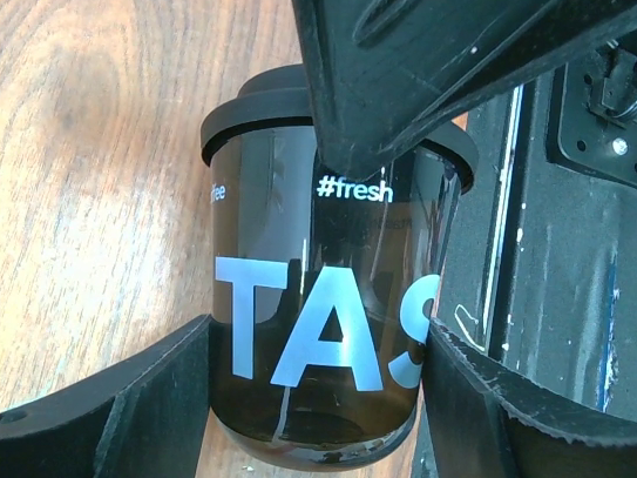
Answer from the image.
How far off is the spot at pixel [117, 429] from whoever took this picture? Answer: 8cm
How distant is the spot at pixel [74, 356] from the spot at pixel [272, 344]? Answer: 10cm
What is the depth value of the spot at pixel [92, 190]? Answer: 18cm
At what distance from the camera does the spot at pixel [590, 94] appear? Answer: 25cm
